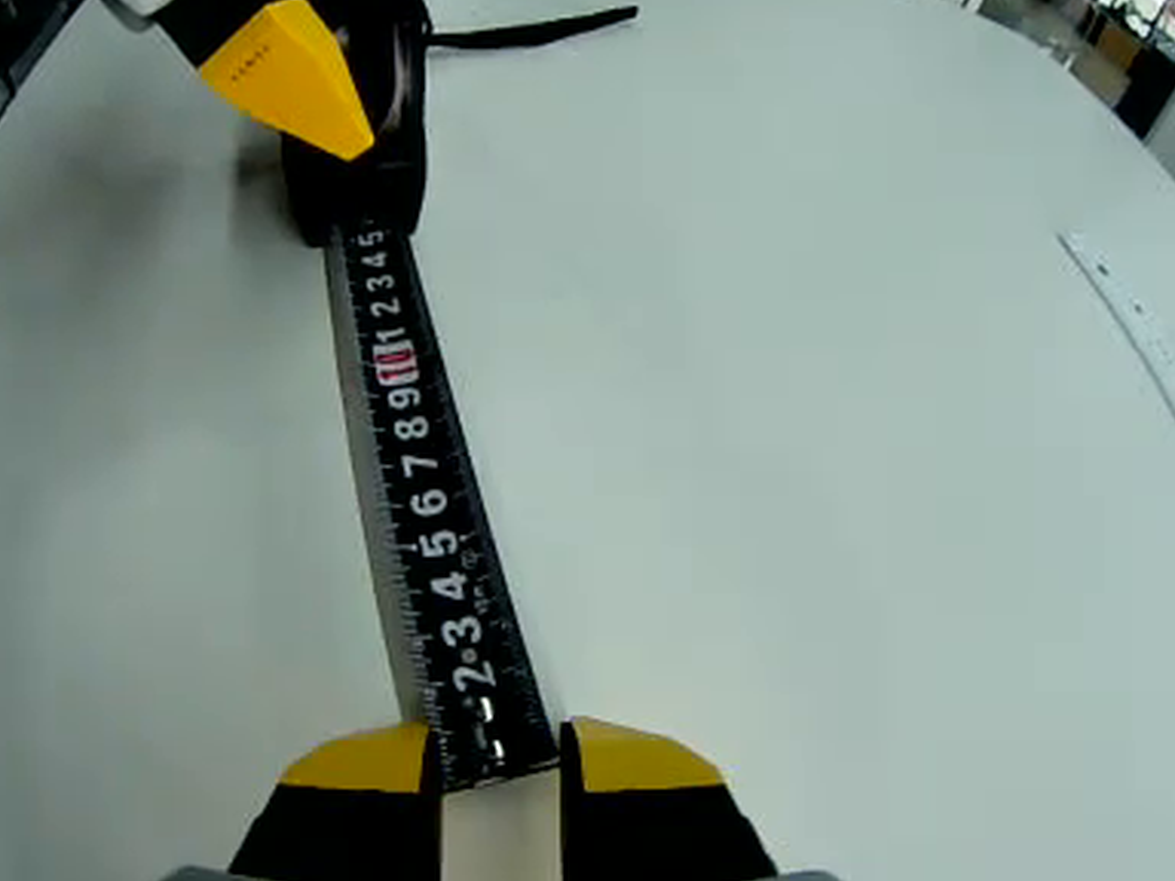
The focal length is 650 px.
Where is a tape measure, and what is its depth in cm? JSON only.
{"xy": [457, 650], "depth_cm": 12.1}
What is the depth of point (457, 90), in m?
0.256
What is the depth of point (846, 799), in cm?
12.1
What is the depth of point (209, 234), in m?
0.198
